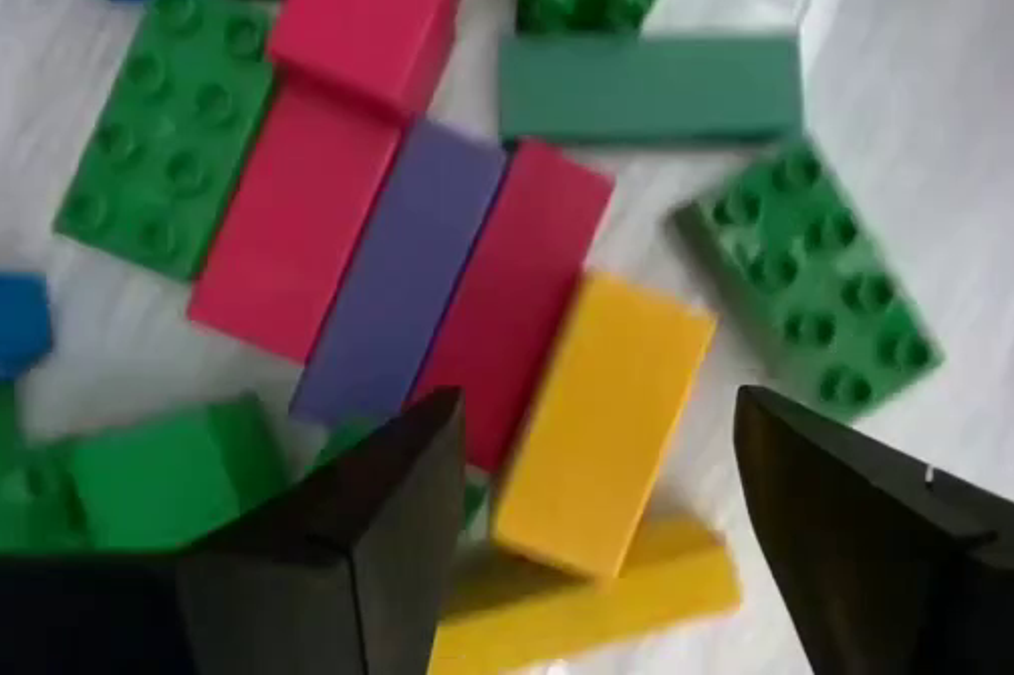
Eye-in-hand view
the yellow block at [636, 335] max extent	61 mm
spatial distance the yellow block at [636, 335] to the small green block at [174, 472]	100 mm
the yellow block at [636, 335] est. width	29 mm
